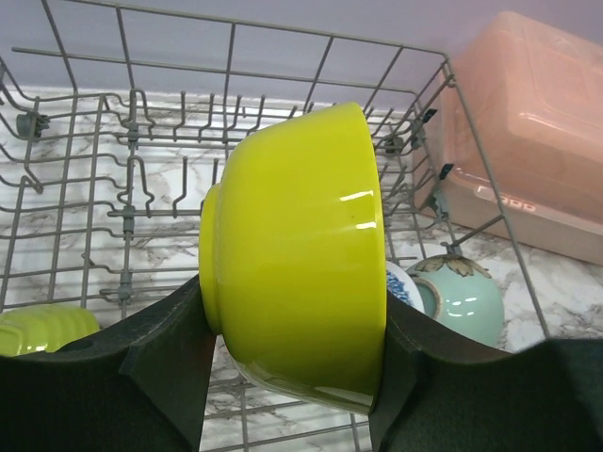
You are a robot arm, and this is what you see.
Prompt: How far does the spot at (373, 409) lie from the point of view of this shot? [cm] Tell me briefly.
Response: Close to 10.6 cm.

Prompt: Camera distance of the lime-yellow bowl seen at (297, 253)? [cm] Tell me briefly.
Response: It's roughly 9.2 cm from the lens.

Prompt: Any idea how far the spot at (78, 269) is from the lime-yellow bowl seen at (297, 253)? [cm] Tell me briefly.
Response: The distance is about 38.7 cm.

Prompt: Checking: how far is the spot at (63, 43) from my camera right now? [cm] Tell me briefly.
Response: The camera is 42.6 cm from the spot at (63, 43).

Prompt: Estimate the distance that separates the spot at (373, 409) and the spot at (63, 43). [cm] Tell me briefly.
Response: They're about 51.6 cm apart.

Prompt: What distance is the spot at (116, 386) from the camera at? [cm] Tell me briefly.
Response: It's about 6.6 cm away.

